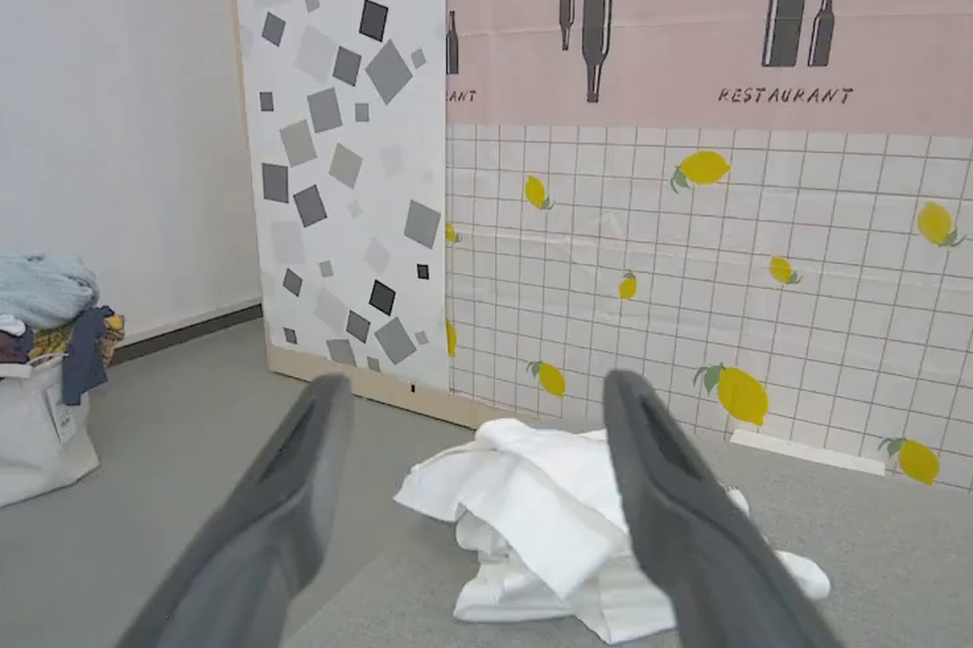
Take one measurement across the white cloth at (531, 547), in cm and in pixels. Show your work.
True span ≈ 12.2 cm
Edge pixels: (484, 426), (558, 616)
Apparent span = √((558 − 484)² + (616 − 426)²) = 204 px
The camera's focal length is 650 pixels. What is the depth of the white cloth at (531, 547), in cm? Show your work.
Depth = focal length × true span ÷ apparent span = 650 × 12.2 ÷ 204 = 38.9 cm
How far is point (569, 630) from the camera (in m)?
0.370
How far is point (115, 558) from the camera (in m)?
1.001
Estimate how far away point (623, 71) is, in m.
1.001
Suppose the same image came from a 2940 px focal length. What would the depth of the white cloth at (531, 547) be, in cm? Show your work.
Depth = focal length × true span ÷ apparent span = 2940 × 12.2 ÷ 204 = 175.8 cm
